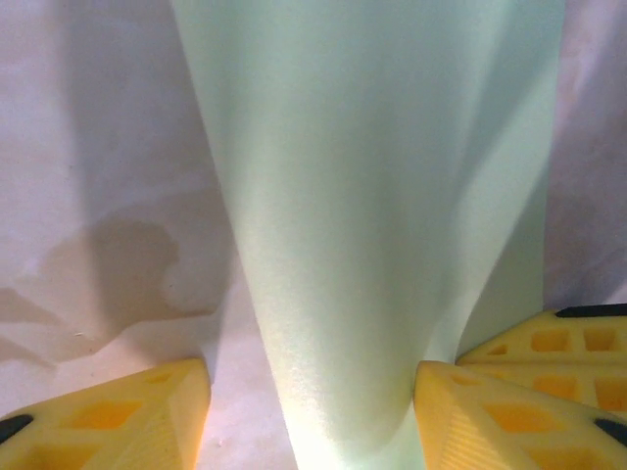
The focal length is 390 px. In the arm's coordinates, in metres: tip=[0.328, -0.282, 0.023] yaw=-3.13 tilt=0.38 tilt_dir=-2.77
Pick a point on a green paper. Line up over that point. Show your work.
Green paper: pixel (379, 129)
Where the gripper would land: (299, 360)
Error right in the image ≈ 0.018 m
Error up in the image ≈ 0.058 m
Image right, in the arm's axes = (cos(yaw), sin(yaw)) = (cos(-3.13), sin(-3.13)) = (-1.000, -0.012)
Image up, in the arm's axes = (-sin(yaw), cos(yaw)) = (0.012, -1.000)
Move = error right × image right + error up × image up = 0.018 × (-1.000, -0.012) + 0.058 × (0.012, -1.000) = (-0.017, -0.058) m
New position = tip + move = (0.328, -0.282) + (-0.017, -0.058) = (0.311, -0.340) m
Distance to move = √((-0.017)² + (-0.058)²) = 0.060 m
Lined up already (within 0.02 m)? 0.060 ≥ 0.02, so no
